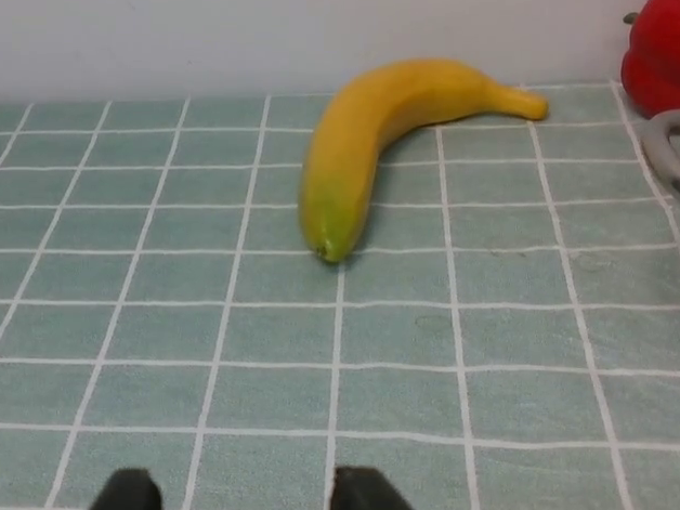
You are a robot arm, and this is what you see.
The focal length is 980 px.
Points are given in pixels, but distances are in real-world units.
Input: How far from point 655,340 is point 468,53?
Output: Looks like 24 centimeters.
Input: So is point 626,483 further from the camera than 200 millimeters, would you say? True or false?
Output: True
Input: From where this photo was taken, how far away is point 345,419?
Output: Estimated at 35 centimeters.
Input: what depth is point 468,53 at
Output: Approximately 57 centimeters.
